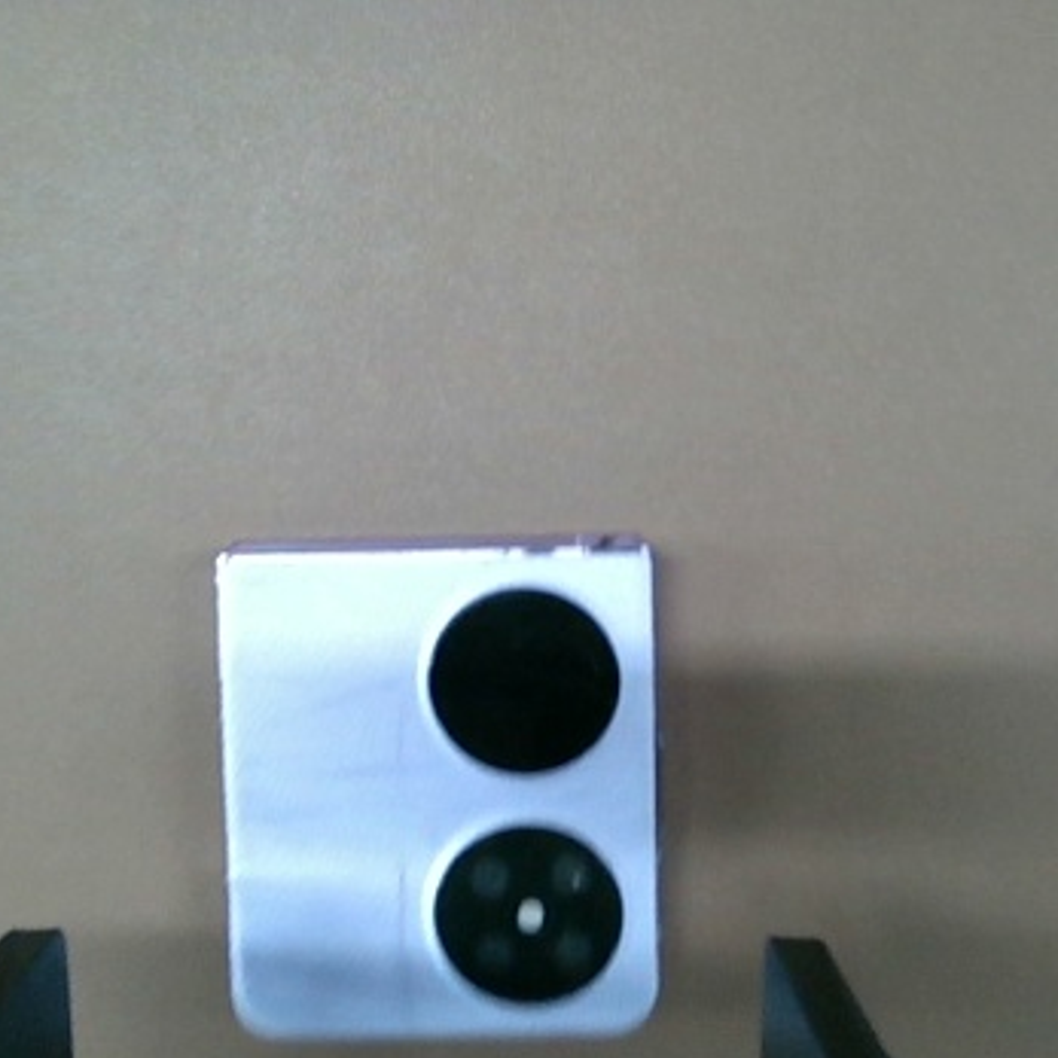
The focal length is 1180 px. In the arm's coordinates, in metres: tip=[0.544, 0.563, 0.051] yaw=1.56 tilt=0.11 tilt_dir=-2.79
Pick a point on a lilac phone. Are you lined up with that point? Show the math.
Lilac phone: at (440, 788)
Spot straight below the gripper: (446, 892)
Offset right in the picture ≈ 0.000 m
Offset up in the picture ≈ 0.017 m
Picture right, in the arm's axes = (cos(yaw), sin(yaw)) = (cos(1.56), sin(1.56)) = (0.011, 1.000)
Picture up, in the arm's axes = (-sin(yaw), cos(yaw)) = (-1.000, 0.011)
Move = offset right · picture right + offset up · picture up = 0.000 · (0.011, 1.000) + 0.017 · (-1.000, 0.011) = (-0.017, 0.000) m
Goal = tip + move = (0.544, 0.563) + (-0.017, 0.000) = (0.527, 0.563) m
Distance to move = √((-0.017)² + 0.000²) = 0.017 m
Lined up (within 0.02 m)? 0.017 < 0.02, so yes
